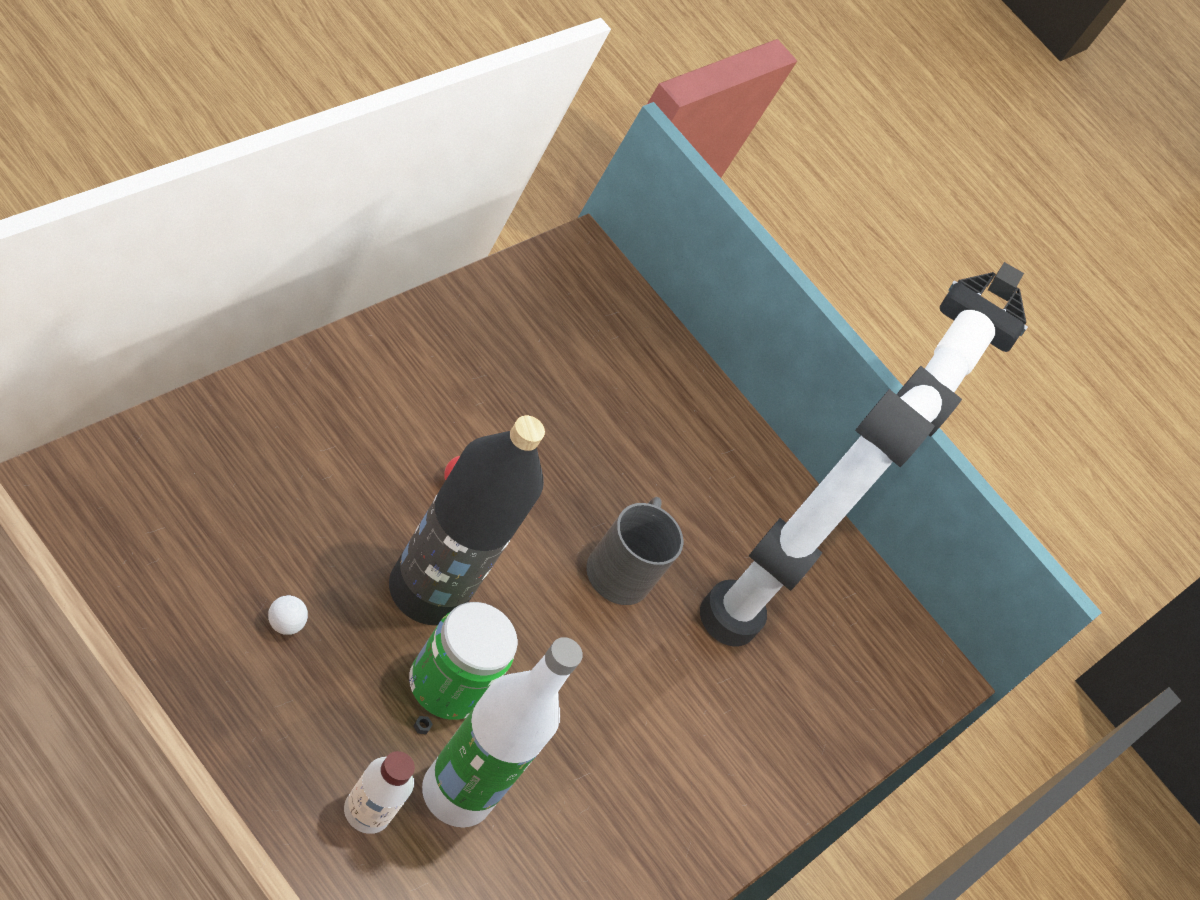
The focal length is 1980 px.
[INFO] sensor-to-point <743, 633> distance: 2.22m
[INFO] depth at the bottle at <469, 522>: 1.96m
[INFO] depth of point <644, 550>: 2.25m
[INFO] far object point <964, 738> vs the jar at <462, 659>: point <964, 738>
